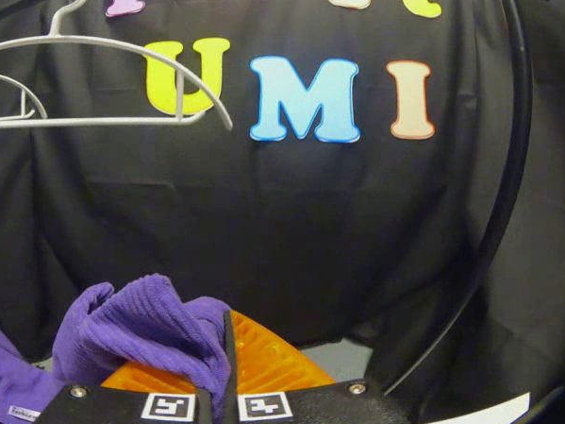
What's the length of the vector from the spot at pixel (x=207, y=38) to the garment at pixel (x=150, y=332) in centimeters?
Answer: Roughly 112.4 cm
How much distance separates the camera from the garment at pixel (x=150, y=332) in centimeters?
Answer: Roughly 11.1 cm
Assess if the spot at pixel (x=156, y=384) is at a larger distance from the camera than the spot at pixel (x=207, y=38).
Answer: No
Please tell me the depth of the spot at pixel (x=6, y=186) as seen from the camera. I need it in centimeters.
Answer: Roughly 77.5 cm
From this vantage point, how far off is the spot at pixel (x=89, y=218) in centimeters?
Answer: Roughly 99.5 cm
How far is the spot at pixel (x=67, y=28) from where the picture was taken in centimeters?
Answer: Roughly 81.0 cm
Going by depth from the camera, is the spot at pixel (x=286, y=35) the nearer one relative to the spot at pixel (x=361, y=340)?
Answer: Yes
